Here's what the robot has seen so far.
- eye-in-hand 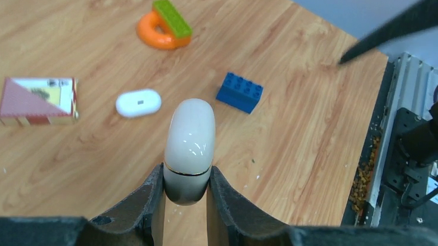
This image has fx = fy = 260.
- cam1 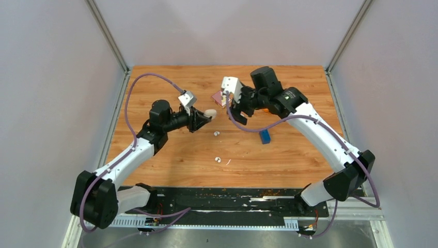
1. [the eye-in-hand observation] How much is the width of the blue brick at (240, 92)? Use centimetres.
about 6.4 cm
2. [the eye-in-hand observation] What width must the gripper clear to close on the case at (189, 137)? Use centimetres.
about 2.2 cm
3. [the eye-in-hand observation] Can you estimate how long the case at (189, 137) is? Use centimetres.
about 5.4 cm
